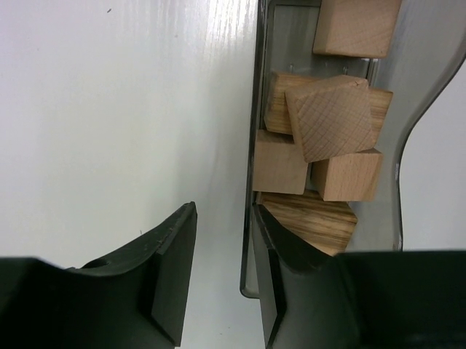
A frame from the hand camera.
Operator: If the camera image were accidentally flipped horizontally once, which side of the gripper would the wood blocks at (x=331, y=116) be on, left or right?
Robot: left
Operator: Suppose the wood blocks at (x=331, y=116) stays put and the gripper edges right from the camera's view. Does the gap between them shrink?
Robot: yes
